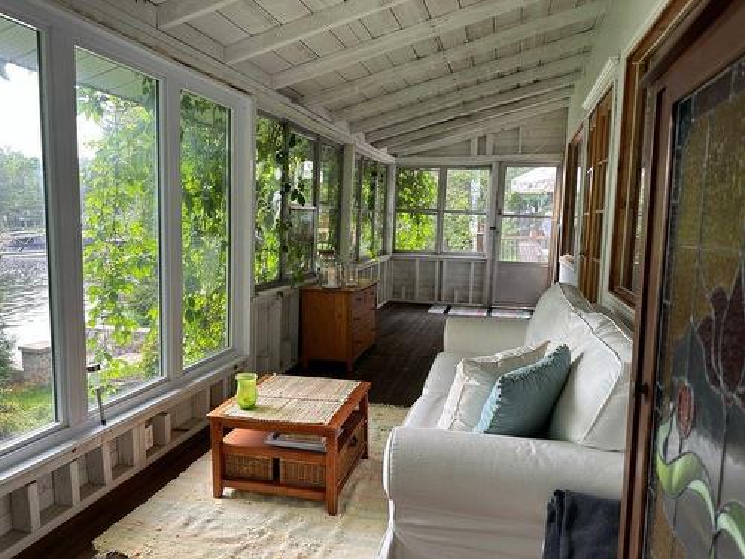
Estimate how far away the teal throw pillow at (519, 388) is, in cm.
161.2
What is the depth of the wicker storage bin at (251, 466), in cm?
224.4
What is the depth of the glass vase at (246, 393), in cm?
223.6
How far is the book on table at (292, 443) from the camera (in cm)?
220.1
